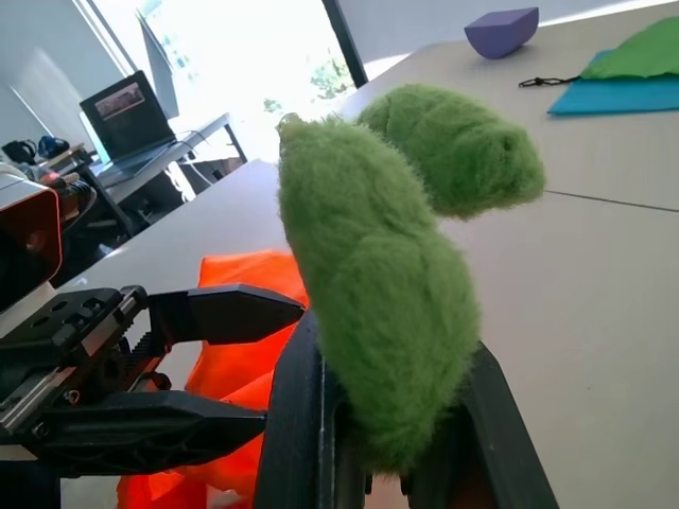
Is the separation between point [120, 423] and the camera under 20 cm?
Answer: yes
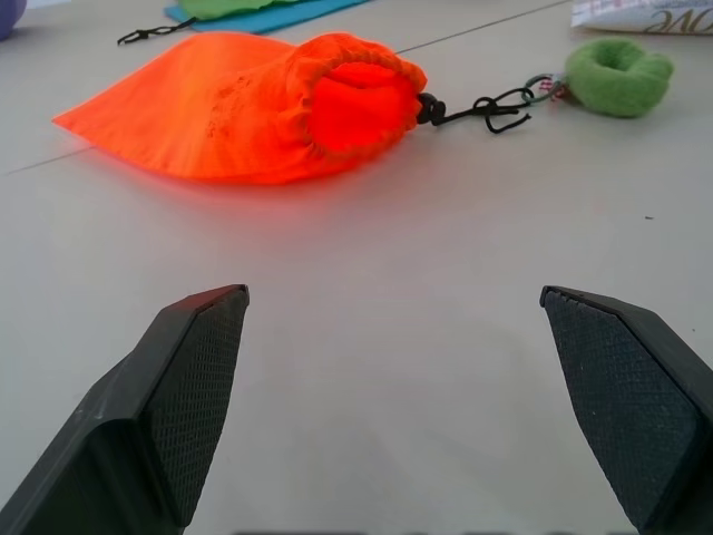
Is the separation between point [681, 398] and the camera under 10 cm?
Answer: yes
